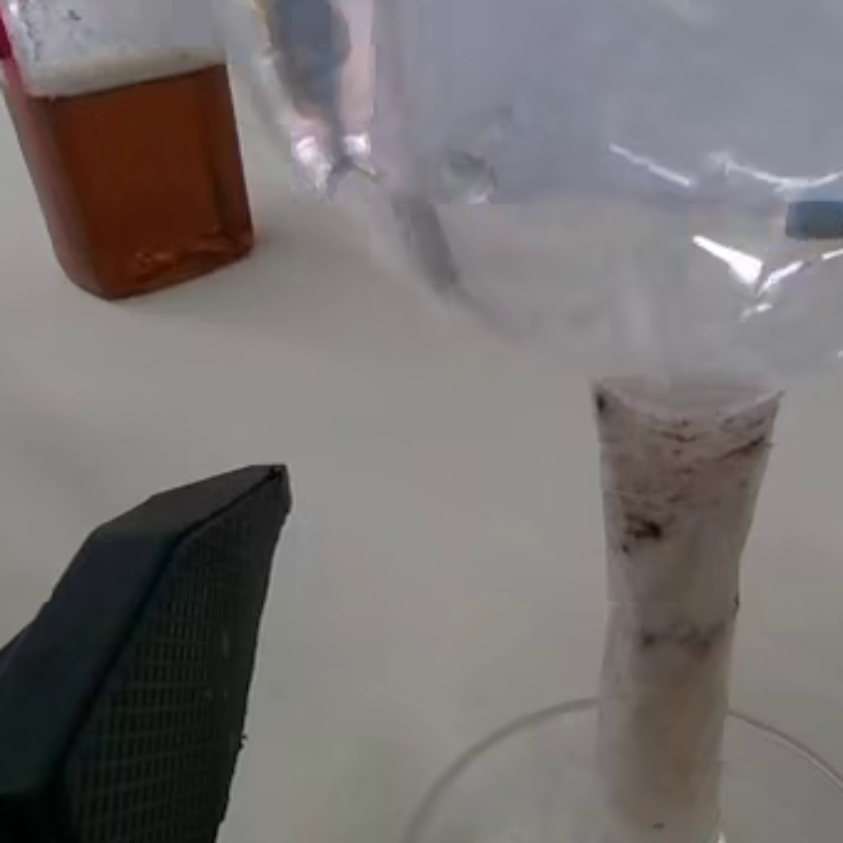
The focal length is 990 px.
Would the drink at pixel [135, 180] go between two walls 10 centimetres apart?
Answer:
Yes.
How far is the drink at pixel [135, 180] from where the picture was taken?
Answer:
Maybe 282 millimetres.
